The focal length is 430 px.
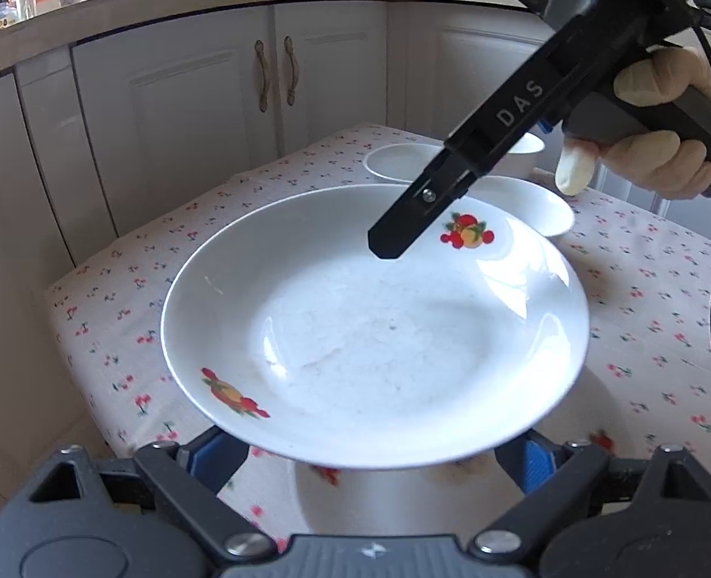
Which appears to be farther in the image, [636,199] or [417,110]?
[417,110]

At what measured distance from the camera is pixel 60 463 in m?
0.076

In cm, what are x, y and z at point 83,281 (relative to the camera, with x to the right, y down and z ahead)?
(-28.1, -1.2, 37.5)

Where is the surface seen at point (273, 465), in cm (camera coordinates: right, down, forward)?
(-4.8, 10.1, 22.8)

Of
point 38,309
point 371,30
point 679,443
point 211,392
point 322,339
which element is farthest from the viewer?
point 371,30

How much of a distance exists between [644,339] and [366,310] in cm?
24.7

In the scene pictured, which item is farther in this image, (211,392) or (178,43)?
(178,43)

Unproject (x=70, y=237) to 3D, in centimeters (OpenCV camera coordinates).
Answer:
(-43.7, -8.5, 54.3)

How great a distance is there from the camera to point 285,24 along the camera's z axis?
700mm

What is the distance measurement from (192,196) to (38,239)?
290 millimetres

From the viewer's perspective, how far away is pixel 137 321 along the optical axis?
0.328m

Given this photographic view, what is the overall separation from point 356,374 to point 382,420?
1.00 inches

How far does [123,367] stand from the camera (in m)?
0.288

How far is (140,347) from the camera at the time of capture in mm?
304

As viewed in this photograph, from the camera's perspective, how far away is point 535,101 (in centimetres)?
12.8

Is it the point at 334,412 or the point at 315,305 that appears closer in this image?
the point at 334,412

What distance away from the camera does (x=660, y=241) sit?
39.9cm

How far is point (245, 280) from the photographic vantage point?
0.659 feet

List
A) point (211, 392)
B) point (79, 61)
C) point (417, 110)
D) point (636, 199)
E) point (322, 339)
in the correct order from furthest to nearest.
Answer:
point (417, 110), point (636, 199), point (79, 61), point (322, 339), point (211, 392)

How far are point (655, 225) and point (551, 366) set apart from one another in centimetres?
43.0

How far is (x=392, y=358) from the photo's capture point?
178 millimetres

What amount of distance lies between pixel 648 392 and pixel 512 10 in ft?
2.730

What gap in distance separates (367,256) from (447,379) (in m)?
0.088
